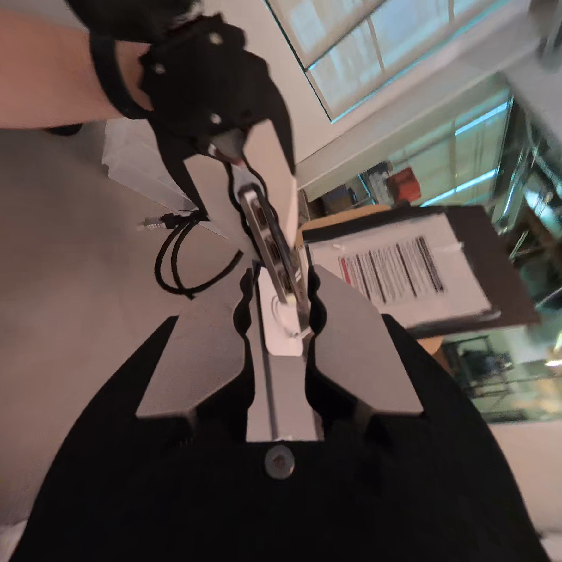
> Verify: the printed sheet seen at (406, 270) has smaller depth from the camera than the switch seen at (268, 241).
nope
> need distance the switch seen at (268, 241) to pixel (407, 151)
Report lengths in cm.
~462.3cm
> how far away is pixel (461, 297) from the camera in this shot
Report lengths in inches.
~18.1in
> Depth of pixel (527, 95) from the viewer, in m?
~2.414m
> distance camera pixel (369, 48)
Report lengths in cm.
~263.3cm
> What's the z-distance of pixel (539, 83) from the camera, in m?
~2.384m
